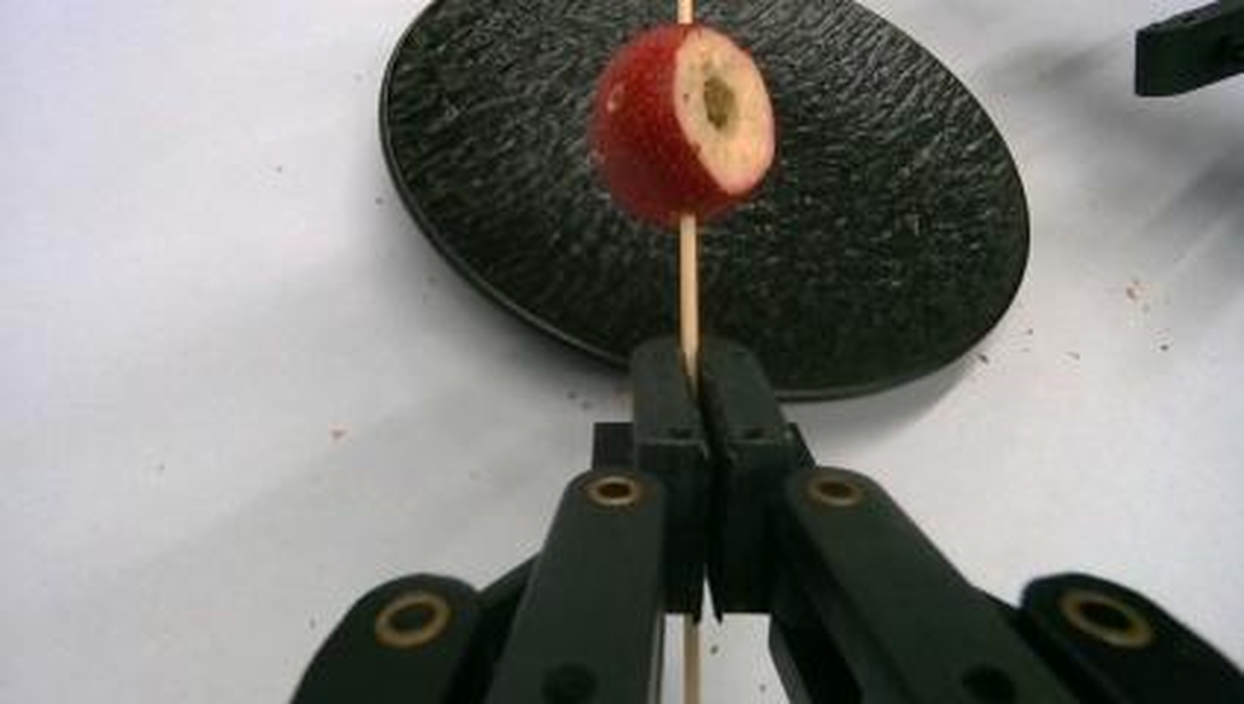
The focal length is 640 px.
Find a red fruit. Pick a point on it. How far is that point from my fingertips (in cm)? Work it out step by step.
Where the fingertips would meet: at (676, 394), depth ≈ 11.4 cm
Red fruit: at (679, 110), depth ≈ 8.8 cm
Ahead = object depth − fingertip depth = 8.8 − 11.4 = -2.6 cm
Right of the fingertips ≈ -0.2 cm
Down from the fingertips ≈ -4.1 cm
Total distance = √(ahead² + right² + down²) = √((-2.6)² + (-0.2)² + (-4.1)²) = 4.9 cm
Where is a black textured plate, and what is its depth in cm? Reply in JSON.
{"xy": [861, 268], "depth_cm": 19.3}
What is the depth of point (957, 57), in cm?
29.5
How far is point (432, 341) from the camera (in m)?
0.17
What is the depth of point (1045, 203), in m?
0.24
